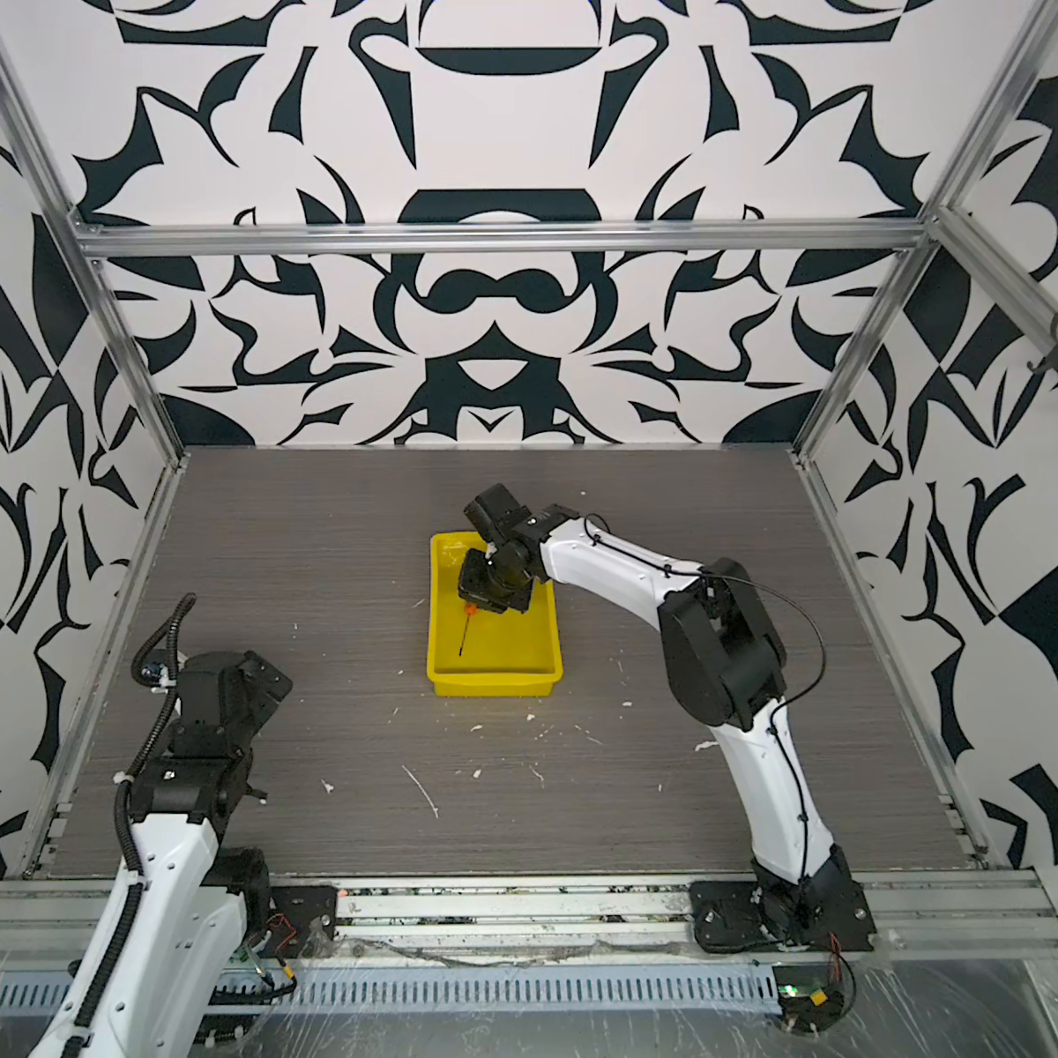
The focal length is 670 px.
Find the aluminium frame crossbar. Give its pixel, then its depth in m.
(893, 237), 0.965 m
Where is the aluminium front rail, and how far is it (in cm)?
(930, 919), 77.2 cm
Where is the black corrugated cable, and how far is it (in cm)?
(130, 858), 51.8 cm
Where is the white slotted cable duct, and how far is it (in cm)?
(644, 989), 71.6 cm
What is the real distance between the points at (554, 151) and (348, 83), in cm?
27.2
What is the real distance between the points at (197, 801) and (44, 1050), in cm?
17.5
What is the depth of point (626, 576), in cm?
64.5
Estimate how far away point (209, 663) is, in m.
0.650
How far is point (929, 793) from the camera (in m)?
0.858
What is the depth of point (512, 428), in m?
1.256
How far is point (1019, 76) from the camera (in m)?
0.789
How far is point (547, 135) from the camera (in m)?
0.865
